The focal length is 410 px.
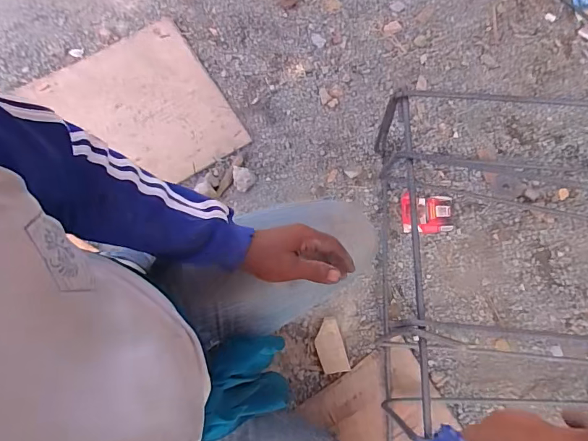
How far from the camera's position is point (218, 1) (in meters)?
1.066

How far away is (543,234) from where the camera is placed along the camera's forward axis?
2.843ft

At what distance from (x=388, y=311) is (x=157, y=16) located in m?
0.892

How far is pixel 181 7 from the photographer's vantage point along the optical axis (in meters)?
1.060

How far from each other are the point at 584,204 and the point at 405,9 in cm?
64.2

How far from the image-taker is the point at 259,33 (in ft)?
3.422

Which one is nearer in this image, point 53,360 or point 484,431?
point 53,360

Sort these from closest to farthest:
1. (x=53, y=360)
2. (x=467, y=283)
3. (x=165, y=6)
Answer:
(x=53, y=360) < (x=467, y=283) < (x=165, y=6)

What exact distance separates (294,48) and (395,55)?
0.252m

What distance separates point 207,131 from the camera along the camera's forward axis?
0.954 metres

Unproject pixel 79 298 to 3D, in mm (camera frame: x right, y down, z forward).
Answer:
(-140, 52, 284)

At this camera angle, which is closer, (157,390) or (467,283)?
(157,390)

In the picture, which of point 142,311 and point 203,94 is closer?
point 142,311

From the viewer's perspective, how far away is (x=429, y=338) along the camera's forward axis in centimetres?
81.3

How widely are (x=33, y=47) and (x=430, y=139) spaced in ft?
3.164

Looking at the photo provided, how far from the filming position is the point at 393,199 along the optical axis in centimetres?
91.0

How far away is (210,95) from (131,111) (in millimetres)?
181

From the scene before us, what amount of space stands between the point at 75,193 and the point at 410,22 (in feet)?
3.033

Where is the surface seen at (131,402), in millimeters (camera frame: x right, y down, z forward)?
(-115, 130, 304)

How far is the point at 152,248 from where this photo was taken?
0.471m

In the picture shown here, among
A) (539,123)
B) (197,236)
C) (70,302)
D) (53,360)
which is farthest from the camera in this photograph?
(539,123)

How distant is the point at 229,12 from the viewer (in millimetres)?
1061

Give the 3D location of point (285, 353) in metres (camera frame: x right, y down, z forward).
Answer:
(-0.016, 0.271, 0.842)
